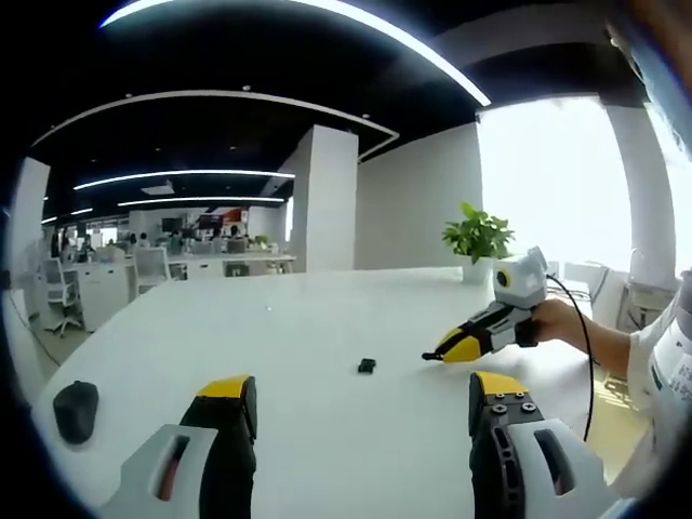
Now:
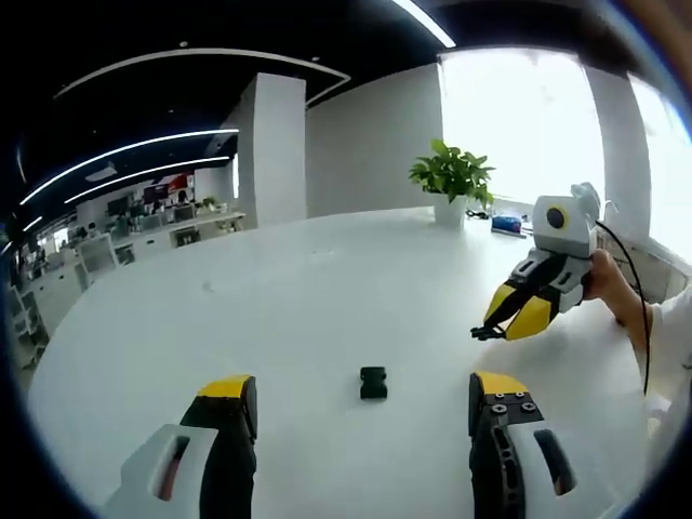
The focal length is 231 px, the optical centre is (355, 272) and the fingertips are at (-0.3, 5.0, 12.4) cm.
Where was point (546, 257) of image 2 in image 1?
[499, 308]
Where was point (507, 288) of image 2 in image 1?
[457, 330]
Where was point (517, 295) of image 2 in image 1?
[461, 335]
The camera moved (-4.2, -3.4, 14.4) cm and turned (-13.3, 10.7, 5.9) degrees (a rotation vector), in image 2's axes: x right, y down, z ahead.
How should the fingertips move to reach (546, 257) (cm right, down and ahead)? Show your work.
In image 1: (499, 308)
Lens distortion: too large to triangulate
Depth by eye ~ 16.6 cm
Right of the camera ~ 18.5 cm
Down from the camera ~ -1.4 cm
From the fingertips = (right, down, depth) - fingertips = (18.5, -1.4, 16.6) - (-0.3, 5.0, 12.4) = (18.8, -6.4, 4.2) cm
Between the fingers? no
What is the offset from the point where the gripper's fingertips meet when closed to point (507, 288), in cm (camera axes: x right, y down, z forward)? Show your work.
In image 1: (457, 330)
Lens distortion: too large to triangulate
Depth by eye ~ 17.3 cm
Right of the camera ~ 13.5 cm
Down from the camera ~ 1.4 cm
From the fingertips = (right, down, depth) - fingertips = (13.5, 1.4, 17.3) - (-0.3, 5.0, 12.4) = (13.8, -3.6, 4.9) cm
Between the fingers? no
